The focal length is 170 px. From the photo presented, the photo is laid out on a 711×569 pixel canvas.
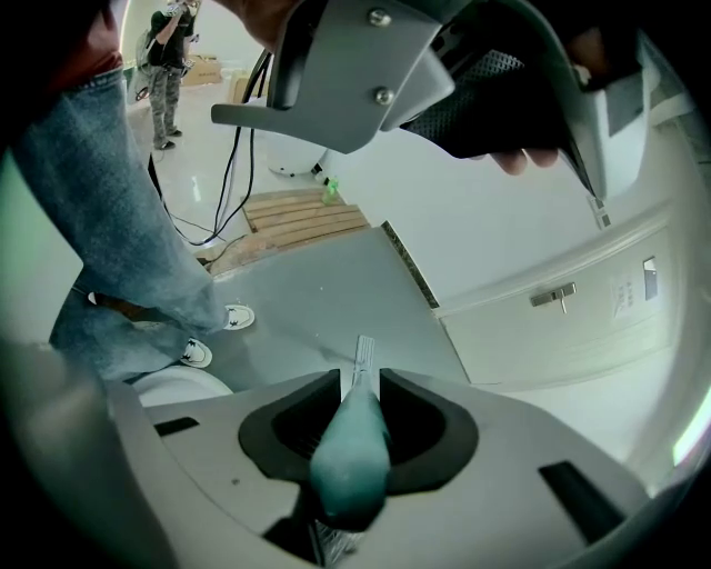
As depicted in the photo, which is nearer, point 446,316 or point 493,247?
point 493,247

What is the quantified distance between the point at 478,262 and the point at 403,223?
2.505ft

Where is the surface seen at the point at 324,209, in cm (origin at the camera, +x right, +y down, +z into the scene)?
(-32.0, -74.4, 159.1)

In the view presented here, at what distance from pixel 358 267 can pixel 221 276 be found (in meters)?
0.955

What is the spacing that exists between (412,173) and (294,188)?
50.58 inches

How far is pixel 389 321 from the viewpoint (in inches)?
50.85

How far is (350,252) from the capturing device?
4.480 ft

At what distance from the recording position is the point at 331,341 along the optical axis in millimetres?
1004

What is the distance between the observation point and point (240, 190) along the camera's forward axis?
1.384m

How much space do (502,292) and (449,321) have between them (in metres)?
0.616

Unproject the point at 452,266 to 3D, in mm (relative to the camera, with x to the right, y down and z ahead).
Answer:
(856, -154, 1376)

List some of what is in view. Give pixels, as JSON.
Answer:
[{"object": "handle", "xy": [351, 445]}]

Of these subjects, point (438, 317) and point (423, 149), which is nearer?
point (423, 149)

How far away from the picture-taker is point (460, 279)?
1.369 metres

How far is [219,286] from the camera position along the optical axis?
783 mm

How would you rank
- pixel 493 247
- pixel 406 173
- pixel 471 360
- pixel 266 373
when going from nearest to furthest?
pixel 266 373 → pixel 493 247 → pixel 406 173 → pixel 471 360

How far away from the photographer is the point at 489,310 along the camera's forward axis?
4.130 feet

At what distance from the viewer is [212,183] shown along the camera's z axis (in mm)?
1260
